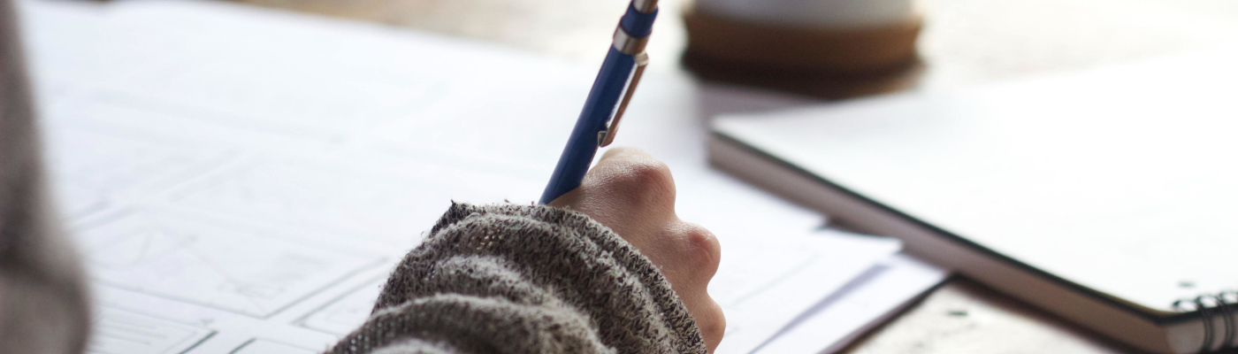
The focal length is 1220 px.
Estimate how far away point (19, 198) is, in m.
0.293
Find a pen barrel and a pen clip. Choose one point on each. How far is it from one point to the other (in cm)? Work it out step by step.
Pen barrel: at (591, 124), depth ≈ 41.0 cm
Pen clip: at (622, 103), depth ≈ 41.2 cm
Difference across the image ≈ 1.3 cm
Depth difference = 41.2 - 41.0 = 0.2 cm
Total distance = sqrt(difference across the image^2 + depth difference^2) = sqrt(1.3^2 + 0.2^2) = 1.3 cm
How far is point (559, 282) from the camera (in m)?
0.369
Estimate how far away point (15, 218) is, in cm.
29.0
